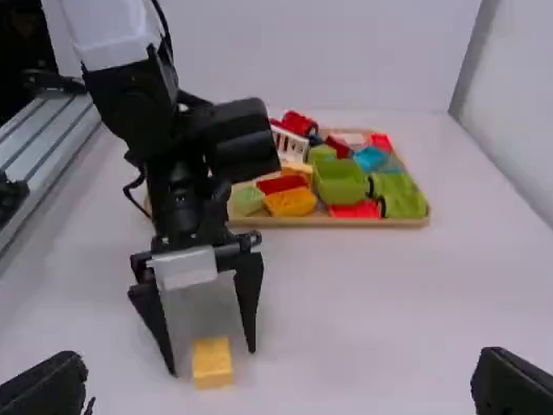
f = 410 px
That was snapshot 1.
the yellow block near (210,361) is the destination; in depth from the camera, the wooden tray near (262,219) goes closer
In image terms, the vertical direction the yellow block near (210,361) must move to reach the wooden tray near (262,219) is up.
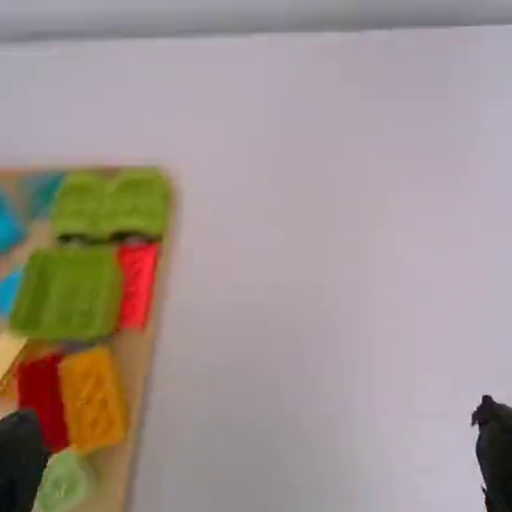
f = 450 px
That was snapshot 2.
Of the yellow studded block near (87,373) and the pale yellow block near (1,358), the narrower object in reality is the pale yellow block.
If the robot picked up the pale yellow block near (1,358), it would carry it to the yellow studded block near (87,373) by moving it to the right in the frame.
